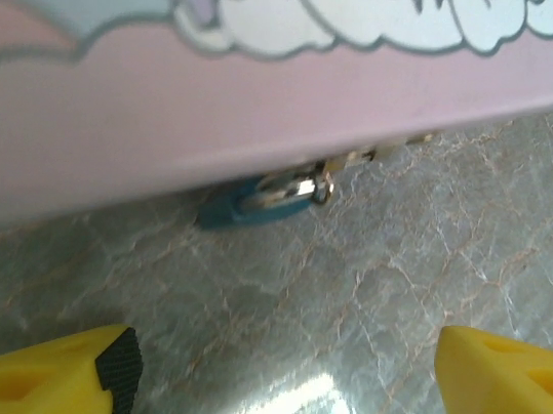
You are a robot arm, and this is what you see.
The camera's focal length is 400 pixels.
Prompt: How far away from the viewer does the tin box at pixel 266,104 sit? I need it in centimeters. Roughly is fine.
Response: 4 cm

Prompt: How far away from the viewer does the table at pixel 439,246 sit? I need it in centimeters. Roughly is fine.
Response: 15 cm

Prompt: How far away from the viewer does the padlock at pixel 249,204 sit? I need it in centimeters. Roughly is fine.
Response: 8 cm

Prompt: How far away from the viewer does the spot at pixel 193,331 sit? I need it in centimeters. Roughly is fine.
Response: 11 cm

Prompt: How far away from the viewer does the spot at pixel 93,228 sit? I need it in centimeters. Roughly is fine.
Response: 10 cm

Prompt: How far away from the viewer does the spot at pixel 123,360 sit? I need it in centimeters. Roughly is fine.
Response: 9 cm

